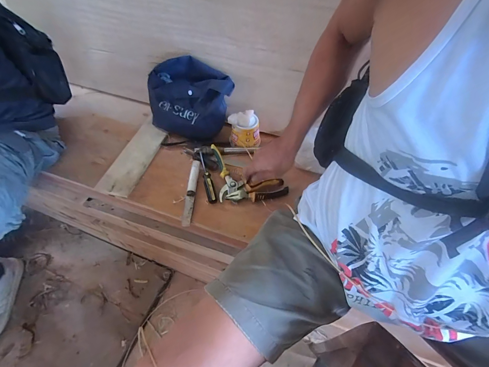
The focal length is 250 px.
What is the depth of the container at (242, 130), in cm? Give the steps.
Edges: (246, 110), (246, 147)
Actual size across the view ≈ 10.9 cm
Size in the image = 147 - 110 = 37 px
Distance = focal length * actual size / size in the image = 250 * 10.9 / 37 = 73.6 cm
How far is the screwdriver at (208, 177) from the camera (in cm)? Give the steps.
Edges: (201, 151), (213, 203)
Actual size across the view ≈ 14.1 cm
Size in the image = sqrt((213 - 201)^2 + (203 - 151)^2) = 53 px
Distance = focal length * actual size / size in the image = 250 * 14.1 / 53 = 66.5 cm
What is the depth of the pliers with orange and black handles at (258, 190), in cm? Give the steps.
Edges: (220, 196), (287, 186)
Actual size across the view ≈ 17.2 cm
Size in the image = sqrt((287 - 220)^2 + (196 - 186)^2) = 68 px
Distance = focal length * actual size / size in the image = 250 * 17.2 / 68 = 63.2 cm
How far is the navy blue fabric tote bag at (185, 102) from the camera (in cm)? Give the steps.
Edges: (147, 88), (234, 88)
Actual size across the view ≈ 25.4 cm
Size in the image = 234 - 147 = 87 px
Distance = focal length * actual size / size in the image = 250 * 25.4 / 87 = 73.0 cm
